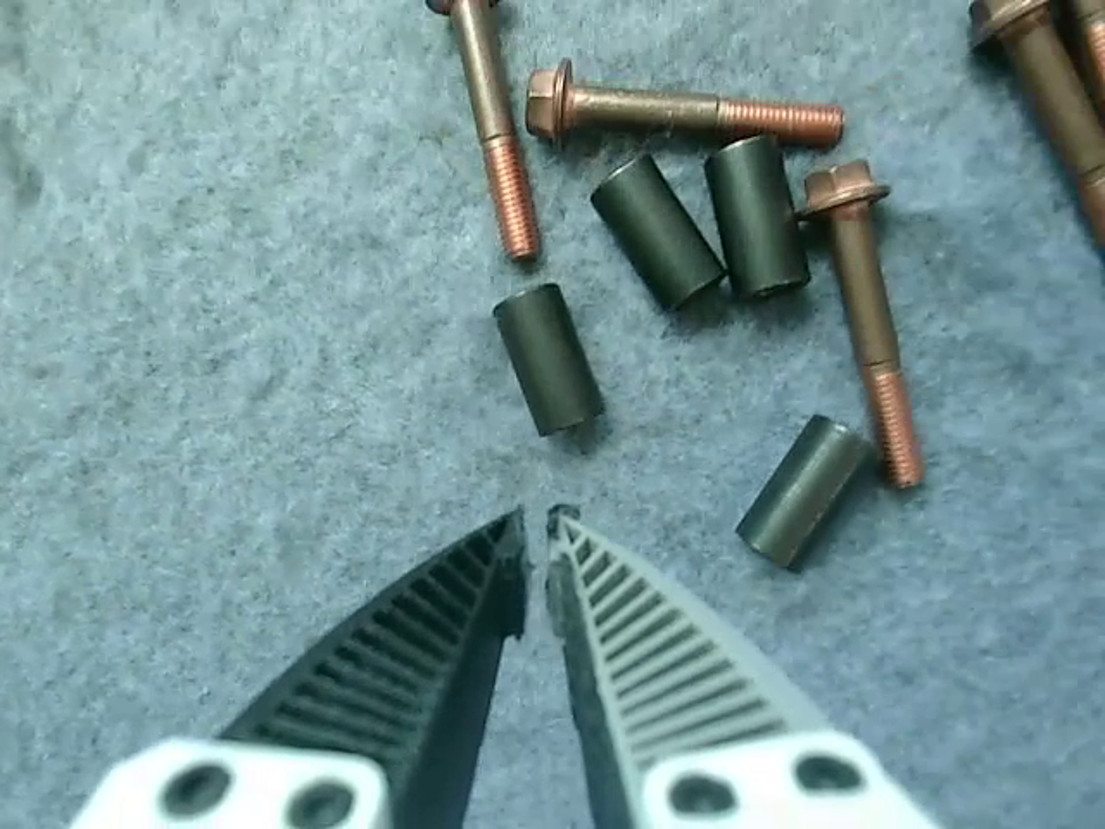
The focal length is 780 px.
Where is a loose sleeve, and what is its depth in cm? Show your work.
Location: (549, 361)
Endpoints: (522, 291), (574, 427)
Size in pixels = sqrt((574 - 522)**2 + (427 - 291)**2) = 146 px
Actual size ~ 3.5 cm
Depth = focal length * actual size / size in pixels = 780 * 3.5 / 146 = 18.7 cm
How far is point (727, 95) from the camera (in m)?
0.19
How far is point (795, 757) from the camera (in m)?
0.07
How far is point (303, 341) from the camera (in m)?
0.21
